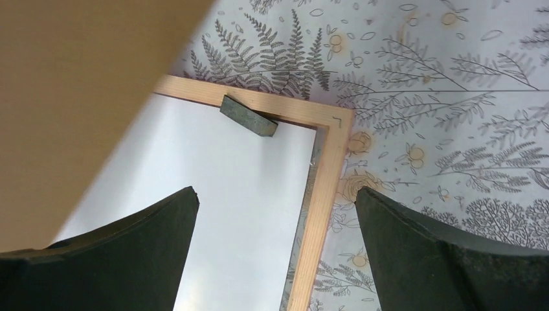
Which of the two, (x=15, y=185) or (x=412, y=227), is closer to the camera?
(x=412, y=227)

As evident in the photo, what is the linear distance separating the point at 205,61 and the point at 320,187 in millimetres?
158

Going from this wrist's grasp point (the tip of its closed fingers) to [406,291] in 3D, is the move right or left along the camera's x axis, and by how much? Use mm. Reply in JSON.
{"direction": "right", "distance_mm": 43}

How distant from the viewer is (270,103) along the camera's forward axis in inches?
9.00

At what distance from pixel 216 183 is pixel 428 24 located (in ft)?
0.743

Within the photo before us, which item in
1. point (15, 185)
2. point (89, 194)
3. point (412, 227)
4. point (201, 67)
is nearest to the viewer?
point (412, 227)

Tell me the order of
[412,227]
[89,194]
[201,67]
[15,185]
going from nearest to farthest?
[412,227]
[15,185]
[201,67]
[89,194]

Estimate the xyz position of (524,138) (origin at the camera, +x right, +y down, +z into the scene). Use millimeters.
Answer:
(171, -14, 192)

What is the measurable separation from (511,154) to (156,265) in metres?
0.234

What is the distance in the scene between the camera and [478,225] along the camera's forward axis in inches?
8.35

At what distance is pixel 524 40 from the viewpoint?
0.182 m

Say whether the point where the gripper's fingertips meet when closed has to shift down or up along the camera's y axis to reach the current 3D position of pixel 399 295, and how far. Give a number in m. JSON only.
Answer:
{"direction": "down", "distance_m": 0.029}

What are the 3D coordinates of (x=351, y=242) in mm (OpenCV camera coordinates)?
(67, 75, 249)

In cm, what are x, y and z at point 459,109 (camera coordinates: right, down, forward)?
(13.3, -3.6, 20.2)

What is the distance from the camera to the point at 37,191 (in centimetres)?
20.2

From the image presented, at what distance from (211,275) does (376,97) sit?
0.824ft

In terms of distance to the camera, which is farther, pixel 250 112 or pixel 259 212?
pixel 259 212

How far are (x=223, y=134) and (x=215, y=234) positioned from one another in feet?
0.356

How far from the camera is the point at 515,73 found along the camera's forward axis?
0.187m

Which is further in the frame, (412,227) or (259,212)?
(259,212)

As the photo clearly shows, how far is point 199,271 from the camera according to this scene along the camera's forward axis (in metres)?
0.316

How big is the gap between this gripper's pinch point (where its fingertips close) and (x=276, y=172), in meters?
0.111

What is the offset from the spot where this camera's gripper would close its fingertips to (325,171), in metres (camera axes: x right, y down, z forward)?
(0.040, -0.008, 0.077)

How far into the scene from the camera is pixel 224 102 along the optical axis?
0.238m

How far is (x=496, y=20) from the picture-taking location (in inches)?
7.28

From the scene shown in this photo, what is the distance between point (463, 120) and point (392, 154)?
0.055 m

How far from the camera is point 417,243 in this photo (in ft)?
0.274
